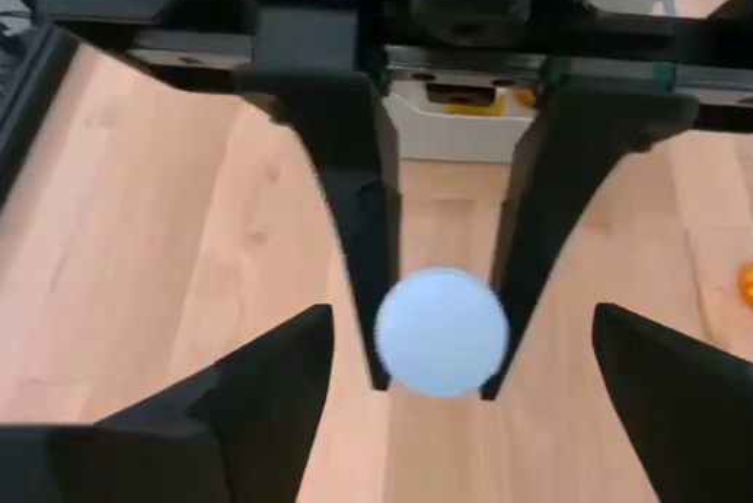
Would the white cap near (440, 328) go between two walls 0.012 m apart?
Nope.
